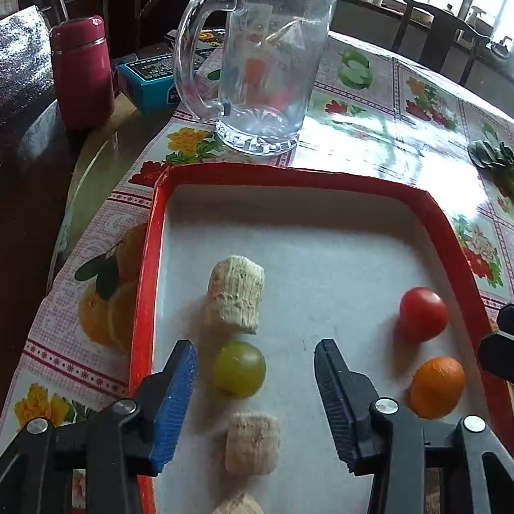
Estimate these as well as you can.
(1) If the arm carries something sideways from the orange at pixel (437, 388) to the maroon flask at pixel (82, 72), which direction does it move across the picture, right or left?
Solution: Left.
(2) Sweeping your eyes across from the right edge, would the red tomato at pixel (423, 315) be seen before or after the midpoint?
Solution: Before.
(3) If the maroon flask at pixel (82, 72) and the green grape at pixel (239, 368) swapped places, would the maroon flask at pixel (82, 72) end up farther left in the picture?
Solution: No.
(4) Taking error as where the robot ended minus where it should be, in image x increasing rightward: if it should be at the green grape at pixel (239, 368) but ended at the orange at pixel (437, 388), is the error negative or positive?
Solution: Positive.
